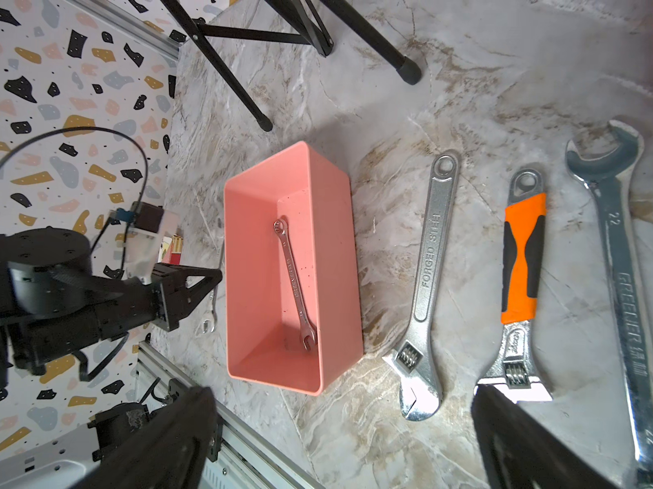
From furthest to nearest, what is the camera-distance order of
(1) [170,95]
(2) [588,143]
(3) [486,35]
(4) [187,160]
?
(1) [170,95] → (4) [187,160] → (3) [486,35] → (2) [588,143]

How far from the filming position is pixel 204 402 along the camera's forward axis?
9.2 cm

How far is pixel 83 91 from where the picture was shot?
65.6cm

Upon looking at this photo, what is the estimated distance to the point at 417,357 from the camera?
266 millimetres

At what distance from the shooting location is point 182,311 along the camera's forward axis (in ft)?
1.187

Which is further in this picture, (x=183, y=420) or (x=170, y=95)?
(x=170, y=95)

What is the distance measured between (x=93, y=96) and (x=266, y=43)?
0.476 m

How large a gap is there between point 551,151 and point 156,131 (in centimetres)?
86.8

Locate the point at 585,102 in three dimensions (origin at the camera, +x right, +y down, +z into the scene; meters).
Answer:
(0.203, -0.104, 0.201)

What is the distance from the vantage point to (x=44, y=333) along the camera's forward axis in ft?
0.914

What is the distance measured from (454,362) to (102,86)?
35.17 inches

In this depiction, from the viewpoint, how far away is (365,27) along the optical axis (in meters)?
0.253

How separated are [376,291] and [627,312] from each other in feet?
0.666

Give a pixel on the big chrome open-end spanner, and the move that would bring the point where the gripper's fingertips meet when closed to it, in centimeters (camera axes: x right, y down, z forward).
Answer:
(625,272), offset (20.5, -3.2, 8.5)

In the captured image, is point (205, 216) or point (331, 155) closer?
point (331, 155)

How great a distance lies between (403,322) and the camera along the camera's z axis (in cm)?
28.9

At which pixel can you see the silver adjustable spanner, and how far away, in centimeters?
(430, 258), 26.8 centimeters

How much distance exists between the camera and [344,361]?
28.1 cm

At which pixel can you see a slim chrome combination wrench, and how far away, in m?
(294,281), 0.390 m

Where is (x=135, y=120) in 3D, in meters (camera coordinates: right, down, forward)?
(-0.481, -0.293, 0.730)
